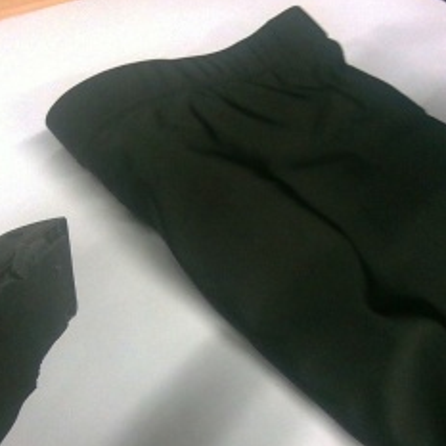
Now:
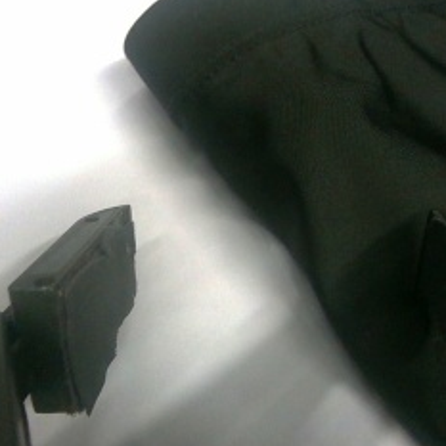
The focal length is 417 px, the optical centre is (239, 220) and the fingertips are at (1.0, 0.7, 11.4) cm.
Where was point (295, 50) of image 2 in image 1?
[147, 115]
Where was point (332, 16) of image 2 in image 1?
[172, 93]
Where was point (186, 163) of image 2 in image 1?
[93, 190]
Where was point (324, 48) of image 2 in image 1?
[166, 112]
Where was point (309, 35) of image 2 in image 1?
[156, 105]
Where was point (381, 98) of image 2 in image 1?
[209, 138]
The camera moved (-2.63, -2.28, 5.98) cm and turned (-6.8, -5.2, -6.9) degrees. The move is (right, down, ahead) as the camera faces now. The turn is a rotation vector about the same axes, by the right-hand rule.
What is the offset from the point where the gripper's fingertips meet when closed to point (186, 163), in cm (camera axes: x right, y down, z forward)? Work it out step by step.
Same point in image 1: (93, 190)
Lens distortion: small
With the camera's turn undone = (93, 190) rotated by (6.8, 5.2, 6.9) degrees = (140, 126)
Disparity in x = 140 - 186 = -46 px
Pixels from centre = 140 - 239 = -99 px
Depth = (focal length * move right - pixels from centre * move ahead) / disparity = (417 * (-2.63) - (-99) * 5.98) / (-46) = (-1096.71 - (-592.02)) / (-46) = -504.69 / (-46) = 11.0 cm
Right of the camera = (x - centre x) * depth / focal length = (186 - 239) * 11.0 / 417 = -1.4 cm
Down from the camera = (y - centre y) * depth / focal length = (163 - 220) * 11.0 / 417 = -1.5 cm
Offset = (right, down, depth) - fingertips = (-1.4, -1.5, 11.0) - (1.0, 0.7, 11.4) = (-2.4, -2.2, -0.4) cm
Between the fingers? no
